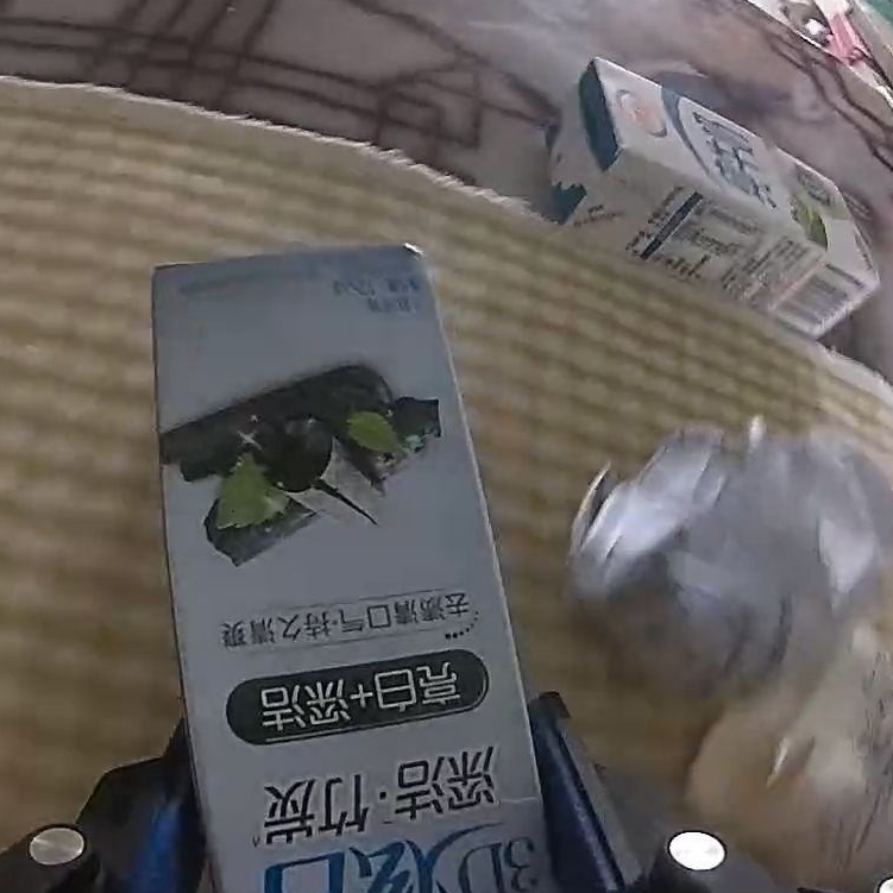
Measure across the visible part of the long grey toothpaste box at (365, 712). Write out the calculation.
True size ~ 4.5 cm
Opposite edges: (192, 743), (521, 686)
Size in pixels = sqrt((521 - 192)**2 + (743 - 686)**2) = 334 px
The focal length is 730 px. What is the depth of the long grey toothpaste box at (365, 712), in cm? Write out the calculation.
Depth = focal length * true size / size in pixels = 730 * 4.5 / 334 = 9.8 cm
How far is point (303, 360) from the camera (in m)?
0.11
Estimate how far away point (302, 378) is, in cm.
10.6
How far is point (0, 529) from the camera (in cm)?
12.6
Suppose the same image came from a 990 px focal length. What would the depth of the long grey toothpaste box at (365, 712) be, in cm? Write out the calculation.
Depth = focal length * true size / size in pixels = 990 * 4.5 / 334 = 13.3 cm
